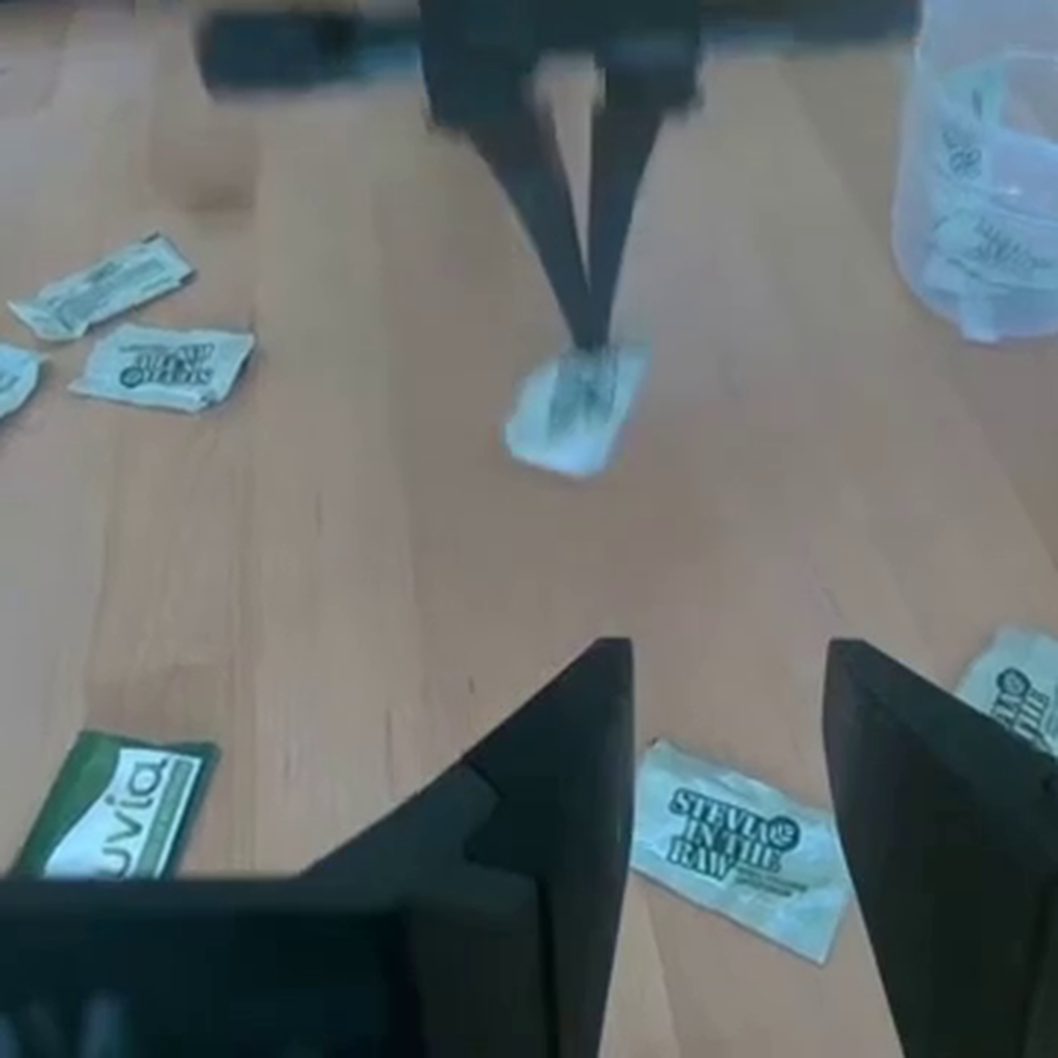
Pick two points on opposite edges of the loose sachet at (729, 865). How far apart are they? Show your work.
Physical size ≈ 3.3 cm
Edge pixels: (710, 909), (766, 786)
Size in the image = √((766 − 710)² + (909 − 786)²) = 135 px
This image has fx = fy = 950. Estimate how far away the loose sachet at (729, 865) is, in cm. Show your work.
Depth = focal length × physical size / size in the image = 950 × 3.3 / 135 = 23.2 cm
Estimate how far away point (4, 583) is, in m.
0.289
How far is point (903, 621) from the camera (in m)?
0.273
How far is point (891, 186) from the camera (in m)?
0.383
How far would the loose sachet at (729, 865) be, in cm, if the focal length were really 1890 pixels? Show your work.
Depth = focal length × physical size / size in the image = 1890 × 3.3 / 135 = 46.2 cm
